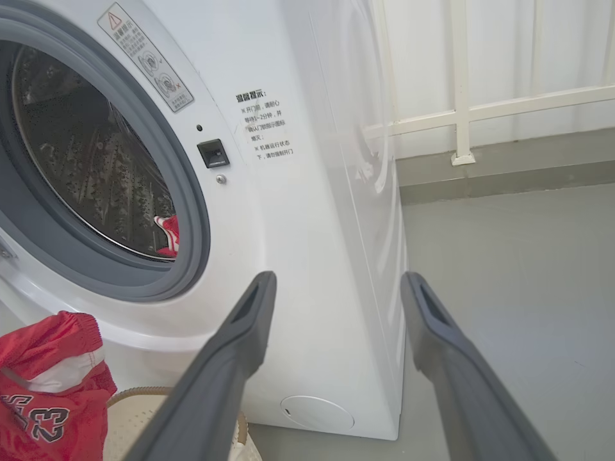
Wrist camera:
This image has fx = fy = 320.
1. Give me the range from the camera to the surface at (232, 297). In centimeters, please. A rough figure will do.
About 35cm.
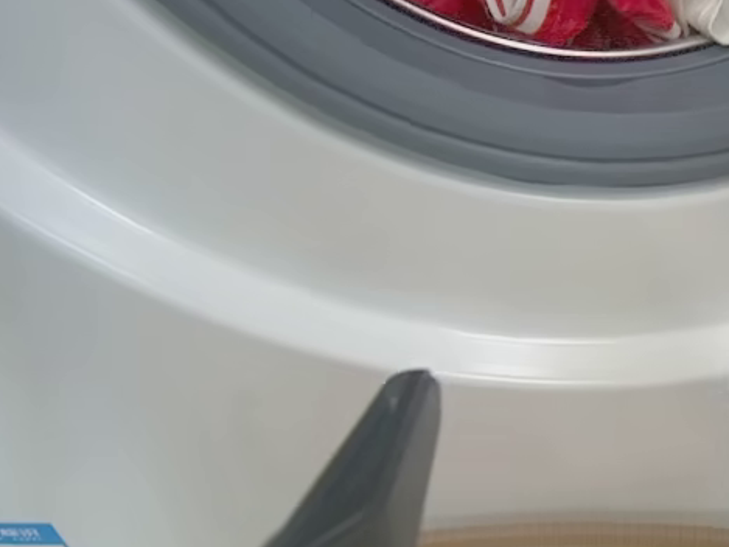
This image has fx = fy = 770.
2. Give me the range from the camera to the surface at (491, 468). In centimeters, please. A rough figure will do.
About 31cm.
